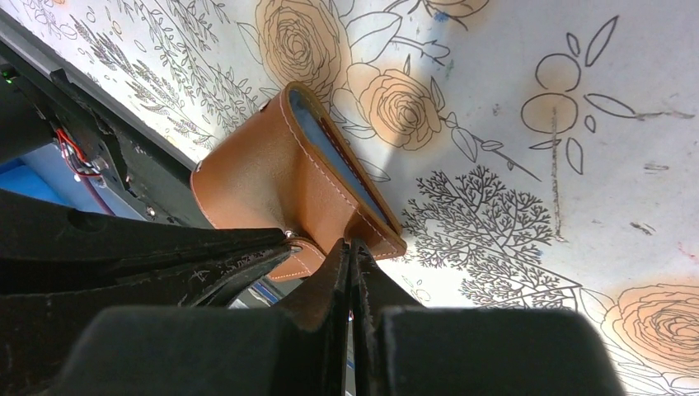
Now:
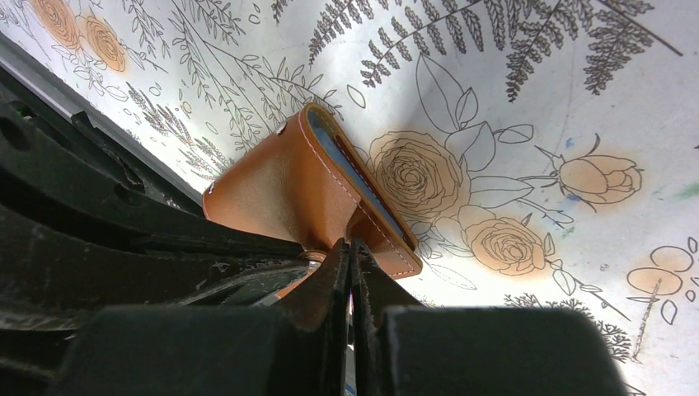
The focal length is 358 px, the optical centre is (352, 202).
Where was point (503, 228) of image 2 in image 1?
[390, 86]
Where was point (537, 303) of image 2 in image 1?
[448, 182]
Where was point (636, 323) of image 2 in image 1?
[547, 183]
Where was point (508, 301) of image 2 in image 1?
[421, 187]
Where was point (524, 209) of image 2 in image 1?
[401, 51]
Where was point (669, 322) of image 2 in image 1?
[579, 172]
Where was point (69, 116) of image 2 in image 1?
[48, 73]
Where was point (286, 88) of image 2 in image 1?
out of view
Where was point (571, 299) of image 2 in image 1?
[477, 166]
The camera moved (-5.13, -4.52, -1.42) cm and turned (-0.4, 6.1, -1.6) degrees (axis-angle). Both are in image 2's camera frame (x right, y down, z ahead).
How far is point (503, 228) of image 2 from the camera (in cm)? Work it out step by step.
Same point in image 1: (390, 86)
Lens distortion: small
With the camera's turn undone = (390, 86) rotated by (0.4, -6.1, 1.6) degrees = (355, 85)
Shift in x = 355 - 503 = -148 px
Pixels from centre = 355 - 352 = 3 px
Depth = (focal length * move right - pixels from centre * move ahead) / shift = (358 * (-5.13) - 3 * (-1.42)) / (-148) = (-1836.54 - (-4.26)) / (-148) = -1832.28 / (-148) = 12.4 cm
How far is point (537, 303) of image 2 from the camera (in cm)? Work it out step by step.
Same point in image 1: (448, 182)
Lens distortion: small
With the camera's turn undone = (448, 182) rotated by (0.4, -6.1, 1.6) degrees = (409, 182)
Shift in x = 409 - 537 = -128 px
Pixels from centre = 409 - 352 = 57 px
Depth = (focal length * move right - pixels from centre * move ahead) / shift = (358 * (-5.13) - 57 * (-1.42)) / (-128) = (-1836.54 - (-80.94)) / (-128) = -1755.6 / (-128) = 13.7 cm
